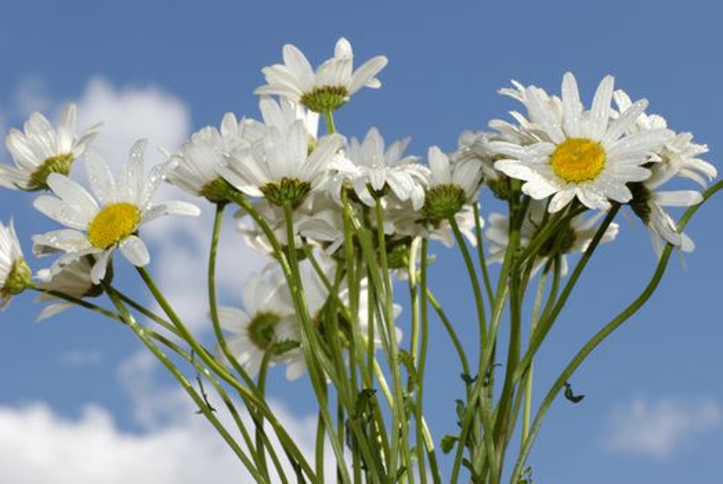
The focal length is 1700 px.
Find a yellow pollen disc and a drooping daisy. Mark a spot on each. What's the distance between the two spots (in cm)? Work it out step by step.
Yellow pollen disc: at (578, 159), depth ≈ 46.7 cm
Drooping daisy: at (581, 150), depth ≈ 46.8 cm
Gap across the image ≈ 0.3 cm
Depth gap = 46.8 - 46.7 = 0.1 cm
Distance = sqrt(gap across the image^2 + depth gap^2) = sqrt(0.3^2 + 0.1^2) = 0.3 cm
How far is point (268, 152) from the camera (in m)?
0.464
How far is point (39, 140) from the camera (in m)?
0.504
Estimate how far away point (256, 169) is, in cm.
46.5
